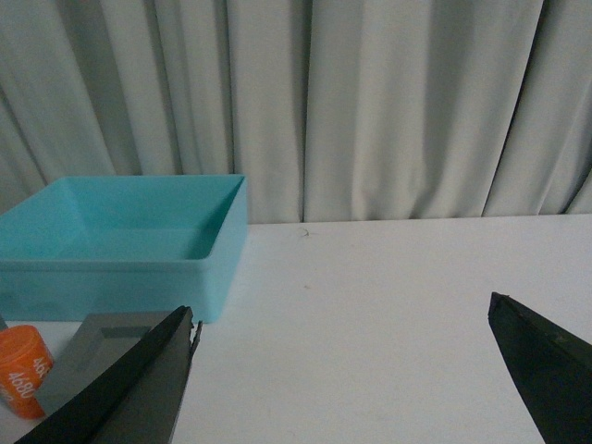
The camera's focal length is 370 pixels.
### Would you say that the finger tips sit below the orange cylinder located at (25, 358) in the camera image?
No.

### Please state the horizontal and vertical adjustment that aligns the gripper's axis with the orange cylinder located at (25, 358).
The sideways and vertical offset from the gripper's axis to the orange cylinder located at (25, 358) is 248 millimeters left and 193 millimeters down.

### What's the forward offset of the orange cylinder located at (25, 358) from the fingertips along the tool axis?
Along where the gripper points, the separation between its tips and the orange cylinder located at (25, 358) is 144 millimeters.

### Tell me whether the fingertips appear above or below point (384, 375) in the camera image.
In the camera image, the fingertips are above point (384, 375).

